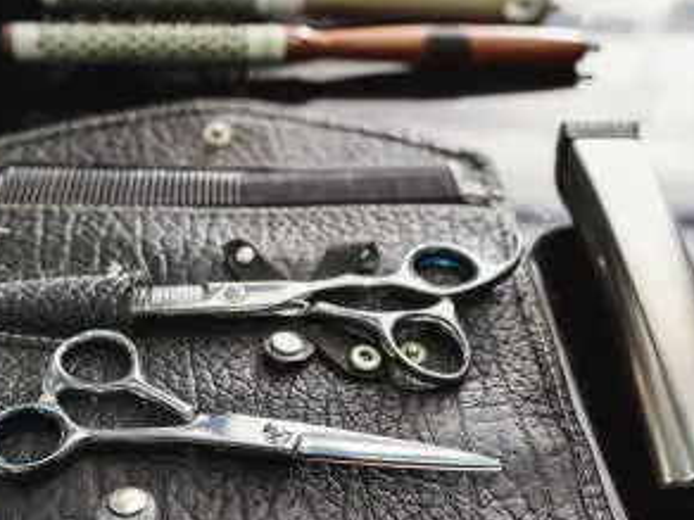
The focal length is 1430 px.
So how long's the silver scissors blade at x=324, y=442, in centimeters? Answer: 10.6cm
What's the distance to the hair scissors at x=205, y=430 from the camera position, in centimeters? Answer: 43.8cm
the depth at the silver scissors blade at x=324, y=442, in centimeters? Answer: 43.7cm
